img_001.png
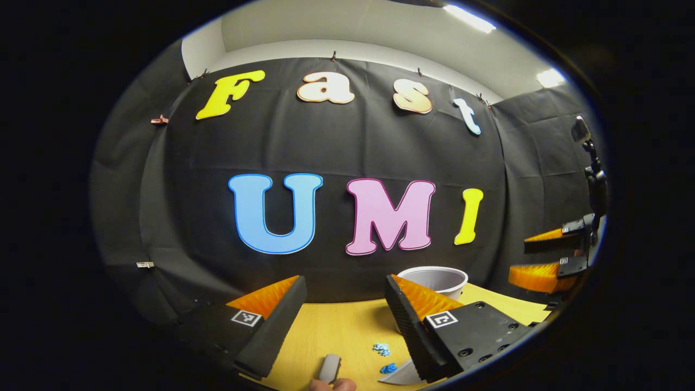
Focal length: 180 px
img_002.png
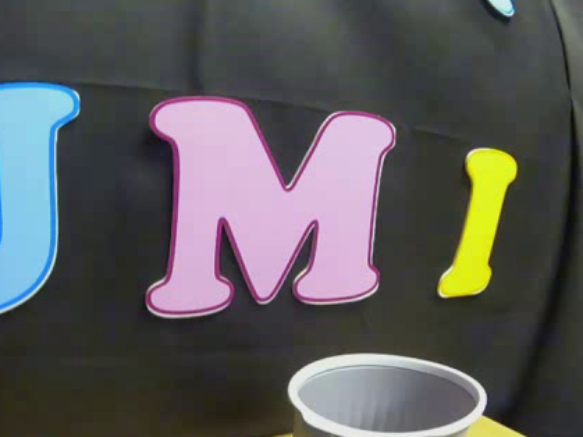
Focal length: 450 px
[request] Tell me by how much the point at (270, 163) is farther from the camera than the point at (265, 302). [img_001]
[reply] I'd say 17.8 in.
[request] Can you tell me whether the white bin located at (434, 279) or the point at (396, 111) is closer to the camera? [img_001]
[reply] Closer: the white bin located at (434, 279)
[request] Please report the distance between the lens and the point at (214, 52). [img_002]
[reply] Depth: 20.3 in.
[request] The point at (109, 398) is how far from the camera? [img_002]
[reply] The point at (109, 398) sits about 20.1 in away.
